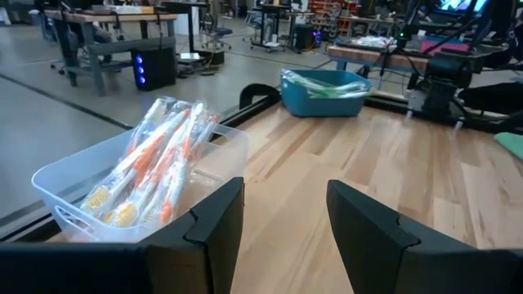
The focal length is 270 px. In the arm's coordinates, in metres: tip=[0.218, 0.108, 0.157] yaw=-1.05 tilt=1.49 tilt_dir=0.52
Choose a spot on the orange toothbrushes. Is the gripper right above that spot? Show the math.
Orange toothbrushes: at (163, 160)
Spot straight below the gripper: below the picture
Offset right in the picture ≈ -0.112 m
Offset up in the picture ≈ 0.156 m
Picture right, in the arm's axes = (cos(yaw), sin(yaw)) = (cos(-1.05), sin(-1.05)) = (0.498, -0.867)
Picture up, in the arm's axes = (-sin(yaw), cos(yaw)) = (0.867, 0.498)
Move = offset right × picture right + offset up × picture up = -0.112 × (0.498, -0.867) + 0.156 × (0.867, 0.498) = (0.079, 0.175) m
Goal = tip + move = (0.218, 0.108) + (0.079, 0.175) = (0.297, 0.283) m
Distance to move = √(0.079² + 0.175²) = 0.192 m
Lined up (within 0.02 m)? 0.192 ≥ 0.02, so no
